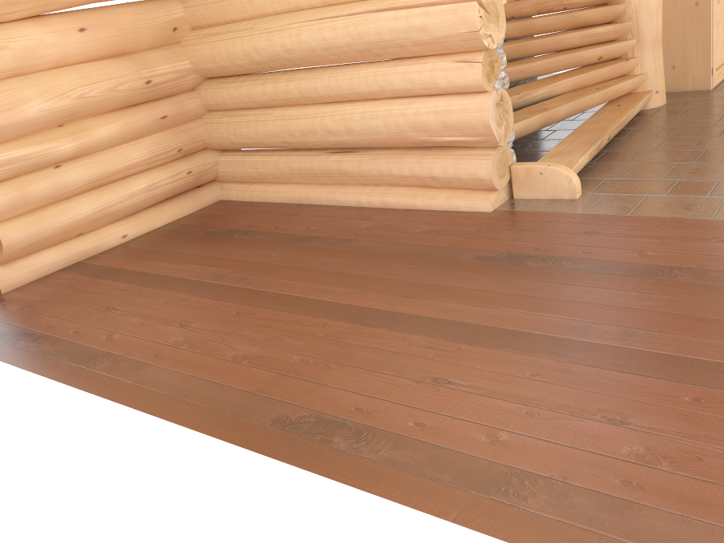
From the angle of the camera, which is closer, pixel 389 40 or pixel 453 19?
pixel 453 19

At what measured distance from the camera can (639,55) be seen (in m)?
7.44

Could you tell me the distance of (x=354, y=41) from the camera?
5448 mm

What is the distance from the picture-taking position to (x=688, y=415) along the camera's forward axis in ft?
8.96

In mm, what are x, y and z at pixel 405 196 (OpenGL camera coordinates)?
(360, 619, -5808)

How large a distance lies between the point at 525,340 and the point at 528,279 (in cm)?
74

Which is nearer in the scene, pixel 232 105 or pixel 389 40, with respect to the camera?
pixel 389 40

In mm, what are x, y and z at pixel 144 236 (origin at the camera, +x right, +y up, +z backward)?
(-1978, 315, -6422)

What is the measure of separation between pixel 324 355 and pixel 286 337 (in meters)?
0.37

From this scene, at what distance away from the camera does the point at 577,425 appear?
9.18 ft

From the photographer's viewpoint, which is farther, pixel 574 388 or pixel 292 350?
pixel 292 350

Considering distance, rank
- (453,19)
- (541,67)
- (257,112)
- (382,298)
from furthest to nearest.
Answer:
(541,67) > (257,112) > (453,19) > (382,298)

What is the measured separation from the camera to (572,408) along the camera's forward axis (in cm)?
290

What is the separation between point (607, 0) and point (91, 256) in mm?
5790

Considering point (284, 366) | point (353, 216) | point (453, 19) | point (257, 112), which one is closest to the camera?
point (284, 366)

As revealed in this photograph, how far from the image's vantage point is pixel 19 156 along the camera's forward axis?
555 cm

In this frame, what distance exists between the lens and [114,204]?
246 inches

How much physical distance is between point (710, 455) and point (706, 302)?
1.23 metres

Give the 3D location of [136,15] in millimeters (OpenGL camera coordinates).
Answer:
(-2008, 2282, -6297)

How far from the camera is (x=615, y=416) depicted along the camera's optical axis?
9.21 feet

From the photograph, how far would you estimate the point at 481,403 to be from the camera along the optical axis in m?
3.05

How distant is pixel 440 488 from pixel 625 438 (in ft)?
2.39

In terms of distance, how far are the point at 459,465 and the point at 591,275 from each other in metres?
1.78
